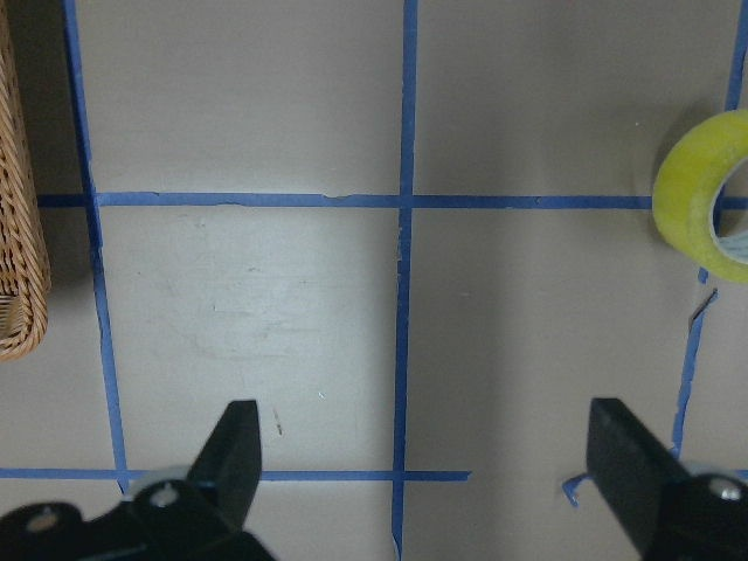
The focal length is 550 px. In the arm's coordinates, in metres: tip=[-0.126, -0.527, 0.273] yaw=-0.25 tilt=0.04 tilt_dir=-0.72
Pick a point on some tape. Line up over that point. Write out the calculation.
Tape: pixel (694, 172)
Where the gripper would land: (394, 249)
Offset right in the image ≈ 0.204 m
Offset up in the image ≈ 0.057 m
Image right, in the arm's axes = (cos(yaw), sin(yaw)) = (cos(-0.25), sin(-0.25)) = (0.969, -0.247)
Image up, in the arm's axes = (-sin(yaw), cos(yaw)) = (0.247, 0.969)
Move = offset right × image right + offset up × image up = 0.204 × (0.969, -0.247) + 0.057 × (0.247, 0.969) = (0.212, 0.005) m
New position = tip + move = (-0.126, -0.527) + (0.212, 0.005) = (0.086, -0.522) m
Distance to move = √(0.212² + 0.005²) = 0.212 m
Already lined up (within 0.02 m)? 0.212 ≥ 0.02, so no
